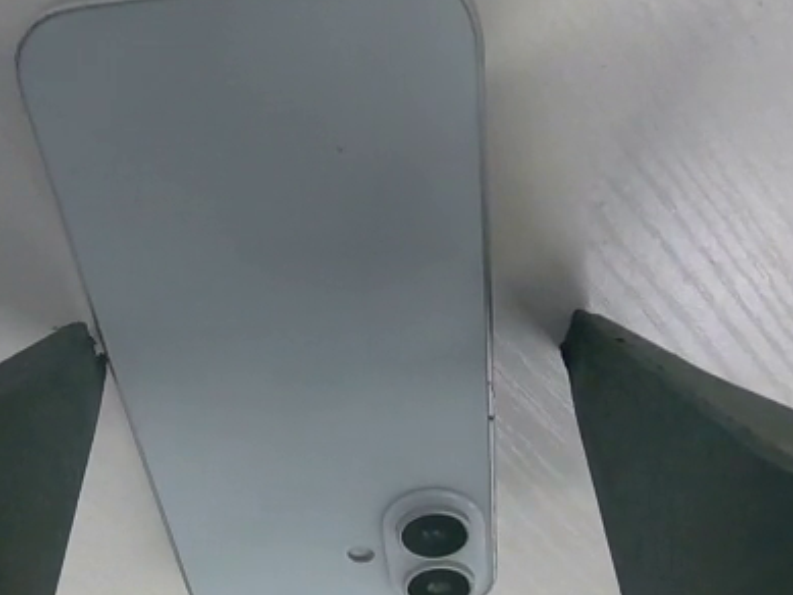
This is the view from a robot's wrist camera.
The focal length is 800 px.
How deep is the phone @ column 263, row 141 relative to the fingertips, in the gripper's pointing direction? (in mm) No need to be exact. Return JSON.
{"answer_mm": 13}
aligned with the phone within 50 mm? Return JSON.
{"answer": true}
